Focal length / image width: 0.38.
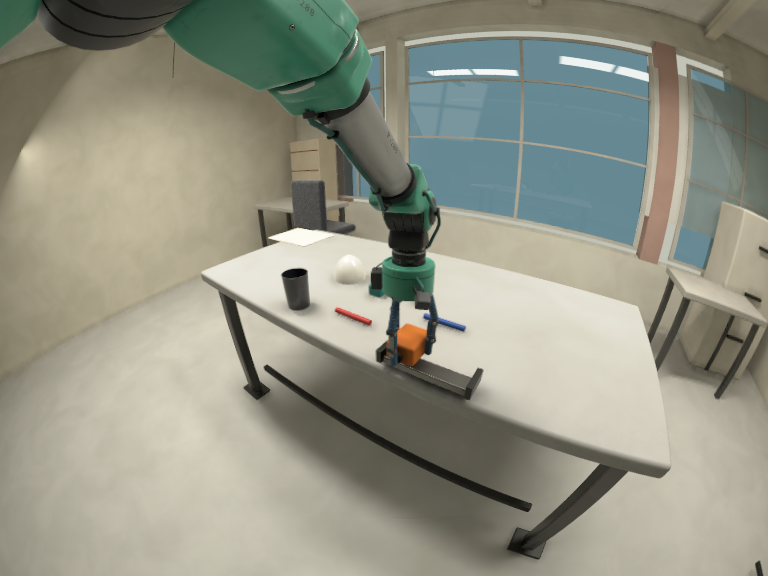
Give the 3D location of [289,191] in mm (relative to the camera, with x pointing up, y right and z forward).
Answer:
(1386, -1357, 3935)

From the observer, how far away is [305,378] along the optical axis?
1.703 meters

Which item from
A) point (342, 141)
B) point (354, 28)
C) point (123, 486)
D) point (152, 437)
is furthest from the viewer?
point (152, 437)

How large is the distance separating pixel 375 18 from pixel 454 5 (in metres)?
0.969

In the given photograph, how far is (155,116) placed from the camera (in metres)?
2.064

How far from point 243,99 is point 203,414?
3484mm

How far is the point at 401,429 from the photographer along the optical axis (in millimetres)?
1369

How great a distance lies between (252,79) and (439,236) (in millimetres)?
3042

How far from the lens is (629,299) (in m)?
2.102

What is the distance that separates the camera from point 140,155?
2.092 meters

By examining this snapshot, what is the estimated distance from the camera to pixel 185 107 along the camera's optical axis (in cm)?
230.5

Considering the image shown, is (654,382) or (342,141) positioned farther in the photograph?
(654,382)

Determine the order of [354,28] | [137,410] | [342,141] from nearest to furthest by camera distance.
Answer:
[354,28]
[342,141]
[137,410]

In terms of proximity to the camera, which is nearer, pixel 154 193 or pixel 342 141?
pixel 342 141

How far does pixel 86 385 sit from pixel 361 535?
225.8 cm

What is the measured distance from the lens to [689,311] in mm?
1707

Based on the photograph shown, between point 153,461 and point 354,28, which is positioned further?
point 153,461

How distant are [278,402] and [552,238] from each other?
2585 mm

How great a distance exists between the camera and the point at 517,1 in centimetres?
157.7

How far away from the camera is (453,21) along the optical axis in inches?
78.77

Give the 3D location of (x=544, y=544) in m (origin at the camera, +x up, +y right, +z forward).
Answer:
(-1.010, 0.632, 0.721)

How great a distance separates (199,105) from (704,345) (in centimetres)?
545.7

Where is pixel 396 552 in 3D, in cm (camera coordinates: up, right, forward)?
(-99.8, 4.7, 79.6)
